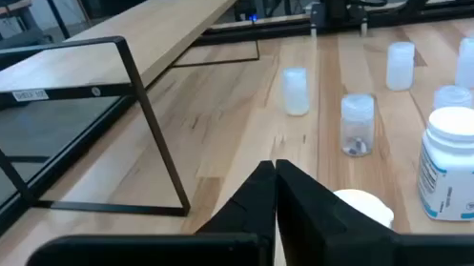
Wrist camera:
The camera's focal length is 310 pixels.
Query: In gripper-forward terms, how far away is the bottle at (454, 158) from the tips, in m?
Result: 0.105m
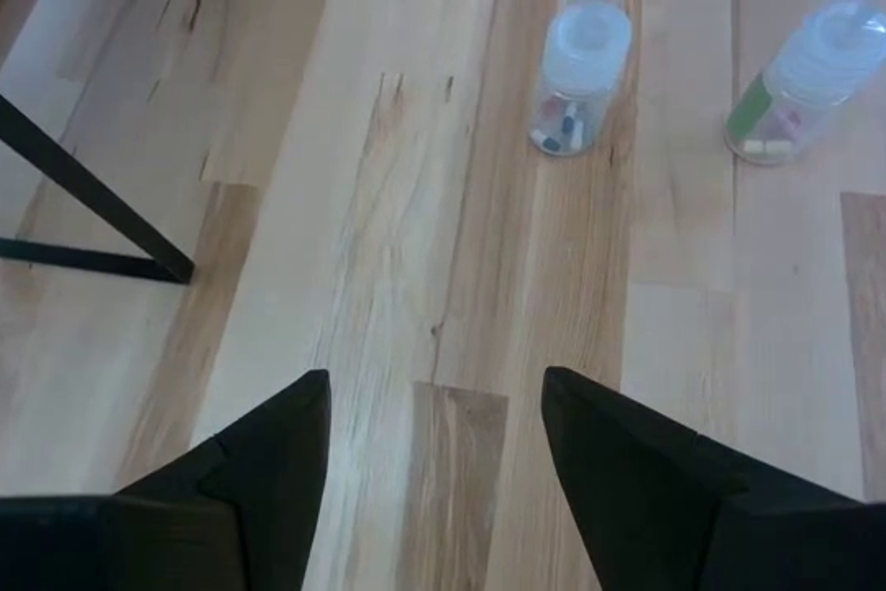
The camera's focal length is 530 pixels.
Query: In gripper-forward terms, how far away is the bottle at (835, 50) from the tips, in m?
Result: 0.117m
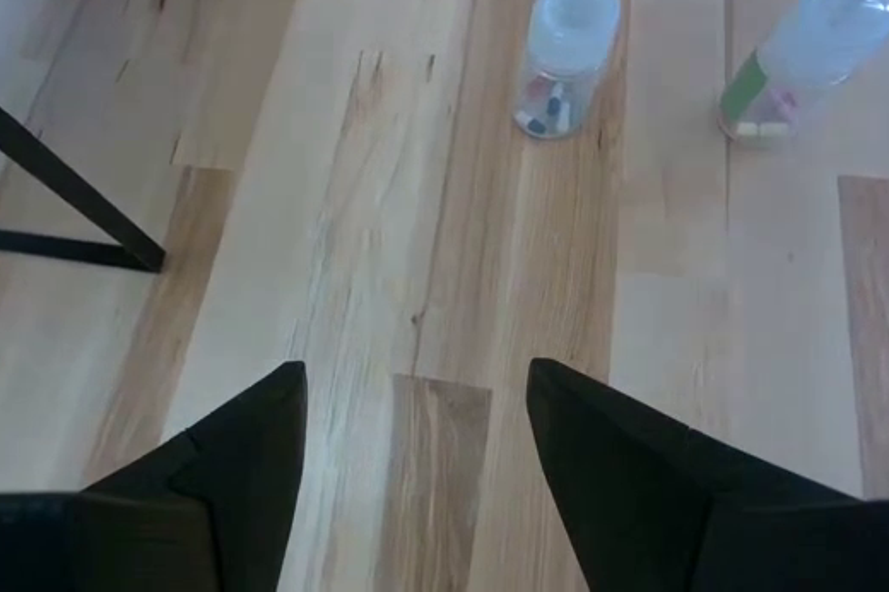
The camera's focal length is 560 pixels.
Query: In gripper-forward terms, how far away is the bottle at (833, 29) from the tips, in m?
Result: 0.116m
